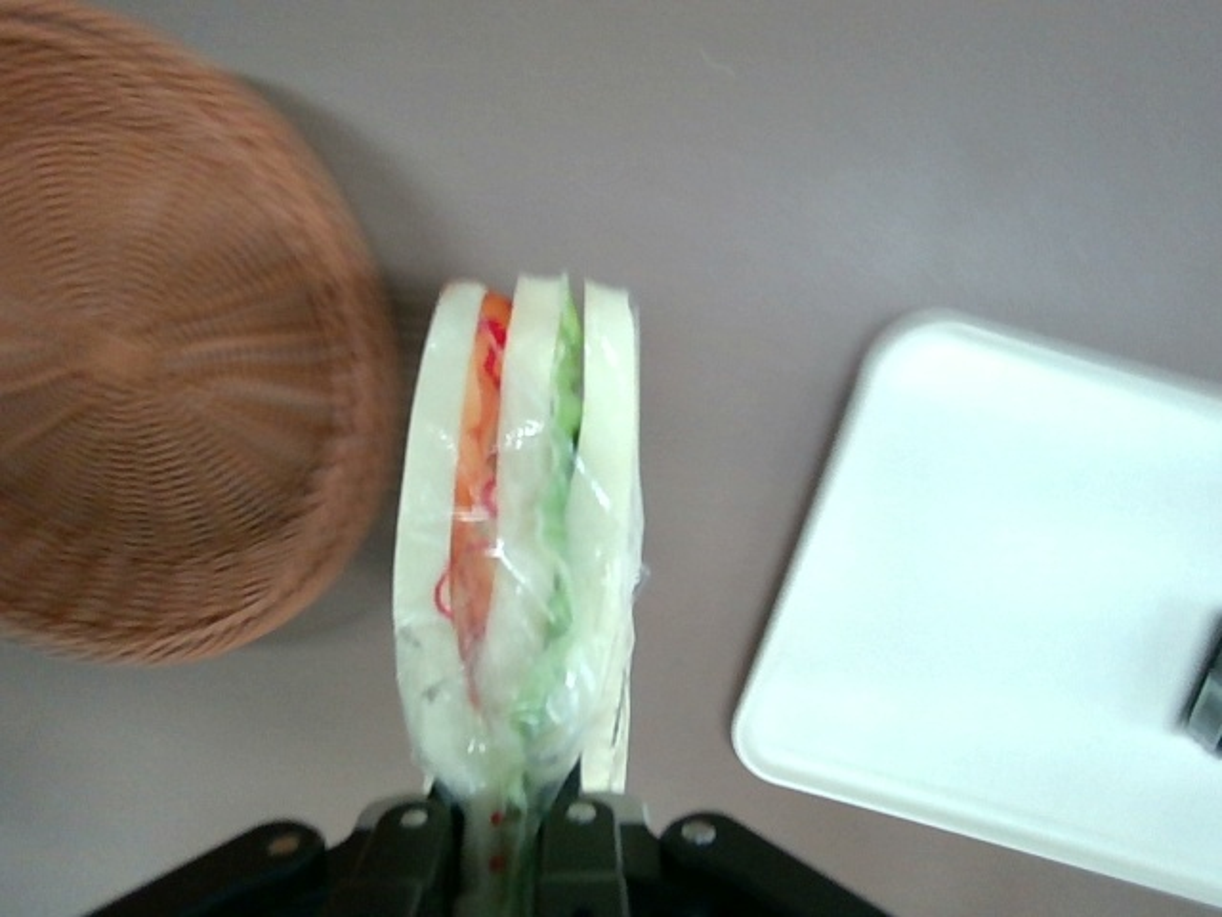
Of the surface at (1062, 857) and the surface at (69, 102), the surface at (1062, 857) is lower.
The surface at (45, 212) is 15 mm above the table.
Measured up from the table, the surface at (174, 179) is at 17 mm.
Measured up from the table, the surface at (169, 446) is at 15 mm.
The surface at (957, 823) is 0 mm above the table.
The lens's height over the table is 373 mm.
